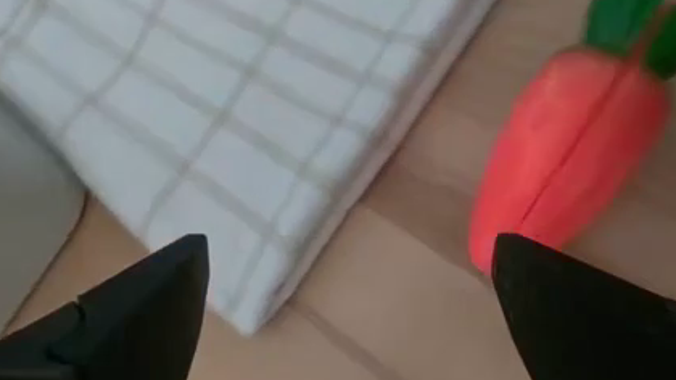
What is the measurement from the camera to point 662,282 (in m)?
0.158

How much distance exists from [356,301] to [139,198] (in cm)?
9.7

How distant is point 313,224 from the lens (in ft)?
0.591

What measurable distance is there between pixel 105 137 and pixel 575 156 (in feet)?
0.592

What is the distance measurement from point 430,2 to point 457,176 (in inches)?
2.42

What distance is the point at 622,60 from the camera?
0.461ft

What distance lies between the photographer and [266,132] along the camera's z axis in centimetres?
19.7

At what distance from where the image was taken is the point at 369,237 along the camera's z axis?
0.190 metres

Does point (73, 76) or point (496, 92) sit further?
point (73, 76)

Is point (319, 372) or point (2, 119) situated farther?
point (2, 119)

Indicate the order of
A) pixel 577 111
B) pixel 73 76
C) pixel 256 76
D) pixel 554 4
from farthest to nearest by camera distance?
pixel 73 76
pixel 256 76
pixel 554 4
pixel 577 111

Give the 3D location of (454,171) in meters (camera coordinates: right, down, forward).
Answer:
(0.040, -0.007, 0.184)

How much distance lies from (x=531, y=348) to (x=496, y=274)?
0.061 feet

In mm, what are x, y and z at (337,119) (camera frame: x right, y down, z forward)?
(-1, -25, 186)

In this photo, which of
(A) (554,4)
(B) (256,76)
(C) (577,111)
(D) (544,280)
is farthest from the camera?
(B) (256,76)

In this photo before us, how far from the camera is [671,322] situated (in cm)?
7.1

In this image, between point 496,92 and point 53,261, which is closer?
point 496,92

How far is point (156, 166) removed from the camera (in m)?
0.209

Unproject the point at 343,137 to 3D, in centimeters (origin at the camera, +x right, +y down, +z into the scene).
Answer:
(0.2, -1.8, 18.2)

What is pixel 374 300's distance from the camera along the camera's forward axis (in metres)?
0.184

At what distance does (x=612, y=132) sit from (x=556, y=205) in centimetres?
2.4

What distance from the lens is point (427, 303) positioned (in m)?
0.178

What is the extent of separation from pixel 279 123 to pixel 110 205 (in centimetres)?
8.2
